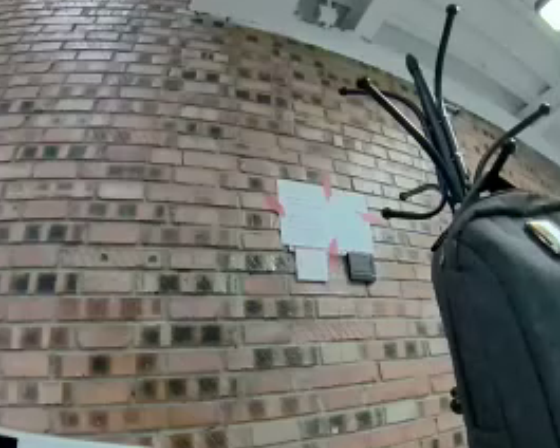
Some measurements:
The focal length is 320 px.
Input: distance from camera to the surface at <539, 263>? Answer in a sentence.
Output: That's 25.8cm.
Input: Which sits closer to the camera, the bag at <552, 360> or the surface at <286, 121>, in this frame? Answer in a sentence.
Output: I'd say the bag at <552, 360>.
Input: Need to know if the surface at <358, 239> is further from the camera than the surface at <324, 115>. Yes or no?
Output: no
